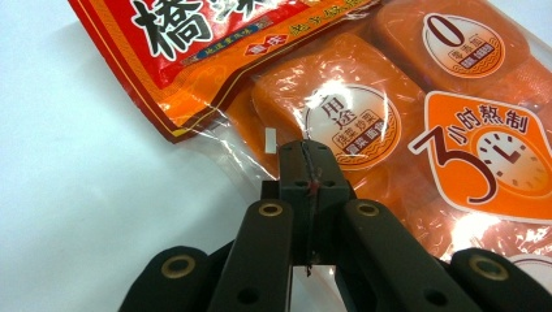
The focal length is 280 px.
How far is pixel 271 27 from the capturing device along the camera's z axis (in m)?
0.129

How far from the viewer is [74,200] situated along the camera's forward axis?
111 millimetres

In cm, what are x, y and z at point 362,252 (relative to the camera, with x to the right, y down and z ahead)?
(1.8, 2.0, 5.8)

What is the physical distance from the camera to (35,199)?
0.110m

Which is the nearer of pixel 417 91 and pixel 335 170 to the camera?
pixel 335 170

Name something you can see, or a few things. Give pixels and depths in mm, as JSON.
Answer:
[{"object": "packet", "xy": [391, 111], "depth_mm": 94}]

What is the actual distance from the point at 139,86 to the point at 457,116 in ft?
0.410

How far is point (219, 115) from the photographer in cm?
11.0

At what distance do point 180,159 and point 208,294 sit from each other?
0.244ft

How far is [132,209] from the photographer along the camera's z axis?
111 mm

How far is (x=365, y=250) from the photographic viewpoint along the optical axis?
5.8 centimetres

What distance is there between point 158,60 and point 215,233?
0.253 feet

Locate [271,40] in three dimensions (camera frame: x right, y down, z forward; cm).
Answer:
(-0.2, -5.1, 12.5)

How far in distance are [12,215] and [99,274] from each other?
43 mm

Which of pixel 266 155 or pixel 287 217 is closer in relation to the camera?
pixel 287 217

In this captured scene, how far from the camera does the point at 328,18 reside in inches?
4.96

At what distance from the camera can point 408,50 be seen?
115mm

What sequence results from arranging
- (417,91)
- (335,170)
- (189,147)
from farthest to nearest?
1. (189,147)
2. (417,91)
3. (335,170)
